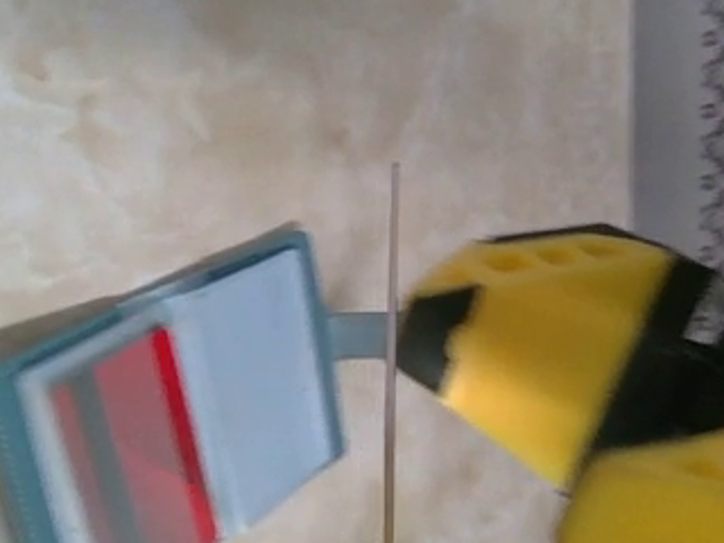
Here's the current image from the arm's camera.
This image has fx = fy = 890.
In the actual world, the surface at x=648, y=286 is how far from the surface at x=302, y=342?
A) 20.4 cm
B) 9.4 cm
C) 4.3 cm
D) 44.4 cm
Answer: A
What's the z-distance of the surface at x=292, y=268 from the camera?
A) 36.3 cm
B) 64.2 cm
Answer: A
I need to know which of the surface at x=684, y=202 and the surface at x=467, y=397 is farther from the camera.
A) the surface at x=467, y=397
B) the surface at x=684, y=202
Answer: B
